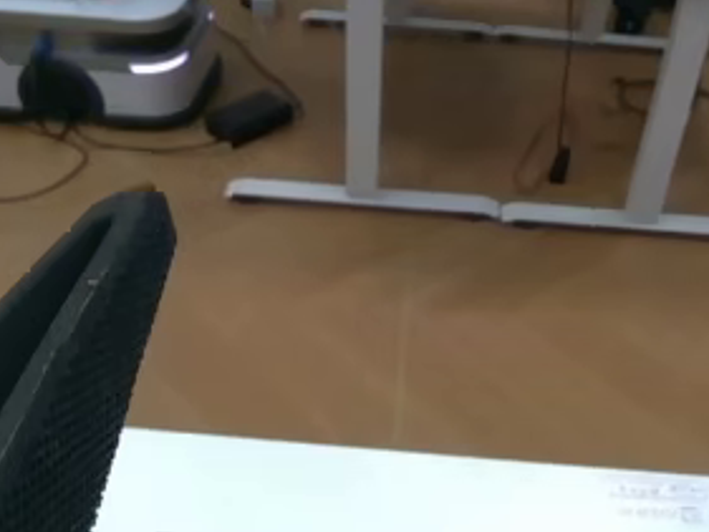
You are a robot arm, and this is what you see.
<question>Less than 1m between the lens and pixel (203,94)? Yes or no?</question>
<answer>no</answer>
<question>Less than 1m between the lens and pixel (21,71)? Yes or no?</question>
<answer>no</answer>
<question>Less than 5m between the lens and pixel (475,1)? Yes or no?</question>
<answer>yes</answer>
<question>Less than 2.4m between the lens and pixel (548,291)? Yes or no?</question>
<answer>yes</answer>
